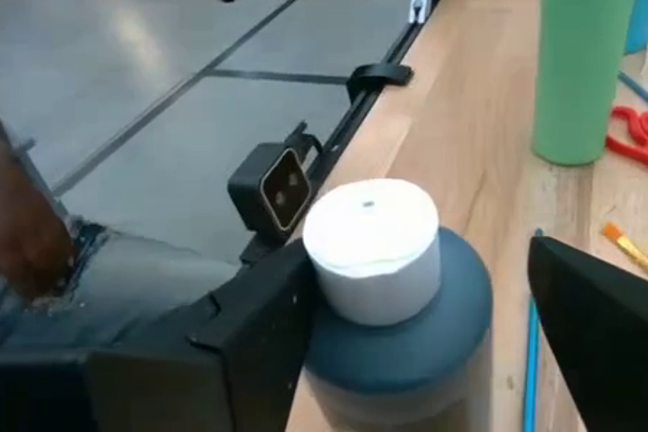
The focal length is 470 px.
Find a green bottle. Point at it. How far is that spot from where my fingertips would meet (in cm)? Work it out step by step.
Where the fingertips would meet: pixel (421, 253), depth: about 10.9 cm
Green bottle: pixel (582, 42), depth: about 26.4 cm
Forward = object depth - fingertip depth = 26.4 - 10.9 = 15.5 cm
Right of the fingertips: about 10.7 cm
Down from the fingertips: about -9.4 cm
Total distance = sqrt(forward^2 + right^2 + down^2) = sqrt(15.5^2 + 10.7^2 + (-9.4)^2) = 21.0 cm
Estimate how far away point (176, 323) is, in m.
0.065
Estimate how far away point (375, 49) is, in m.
2.392
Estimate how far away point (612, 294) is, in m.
0.074
